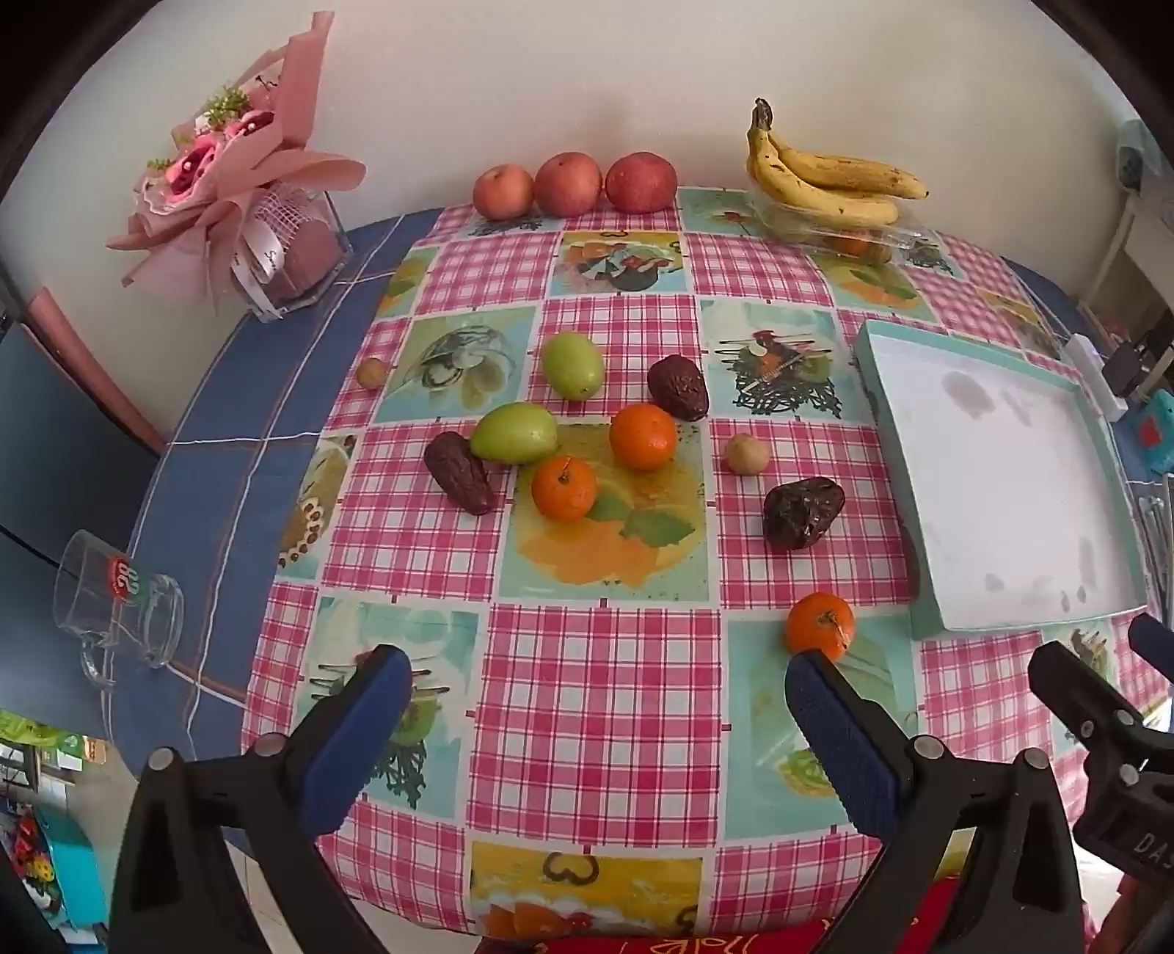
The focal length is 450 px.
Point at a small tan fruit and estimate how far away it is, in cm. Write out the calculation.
Location: (748, 455)
Edge pixels: (725, 445), (767, 466)
Size in pixels = √((767 - 725)² + (466 - 445)²) = 47 px
Physical size ≈ 2.7 cm
Depth = focal length · physical size / size in pixels = 450 · 2.7 / 47 = 25.9 cm
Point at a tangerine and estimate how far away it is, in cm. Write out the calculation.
Location: (642, 435)
Edge pixels: (609, 437), (676, 437)
Size in pixels = 676 - 609 = 67 px
Physical size ≈ 3.8 cm
Depth = focal length · physical size / size in pixels = 450 · 3.8 / 67 = 25.5 cm
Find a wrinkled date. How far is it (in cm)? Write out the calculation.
Location: (450, 461)
Edge pixels: (441, 487), (481, 461)
Size in pixels = √((481 - 441)² + (487 - 461)²) = 48 px
Physical size ≈ 2.8 cm
Depth = focal length · physical size / size in pixels = 450 · 2.8 / 48 = 26.2 cm
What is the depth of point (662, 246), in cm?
36.1
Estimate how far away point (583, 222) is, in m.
0.41
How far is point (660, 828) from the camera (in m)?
0.17
